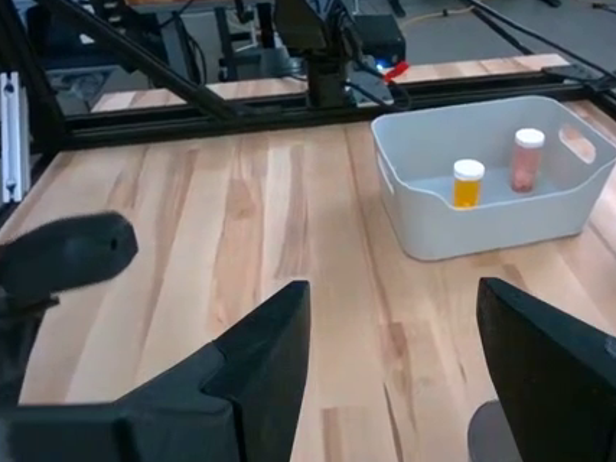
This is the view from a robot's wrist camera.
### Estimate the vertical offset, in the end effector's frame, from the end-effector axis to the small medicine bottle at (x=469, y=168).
Down: 0.044 meters.

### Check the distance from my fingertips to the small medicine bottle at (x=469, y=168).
About 0.326 meters.

